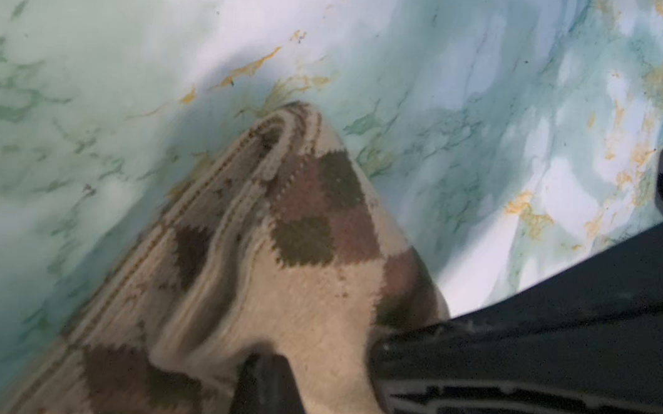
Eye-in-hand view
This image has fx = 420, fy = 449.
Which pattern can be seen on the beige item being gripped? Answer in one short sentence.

It has a pattern of reddish-brown and dark green checks.

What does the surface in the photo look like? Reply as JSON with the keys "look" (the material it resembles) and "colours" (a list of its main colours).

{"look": "marble", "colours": ["green", "white", "gold"]}

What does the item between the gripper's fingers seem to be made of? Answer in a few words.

Soft knitted fabric

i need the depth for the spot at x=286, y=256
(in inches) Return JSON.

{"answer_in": 3.5}

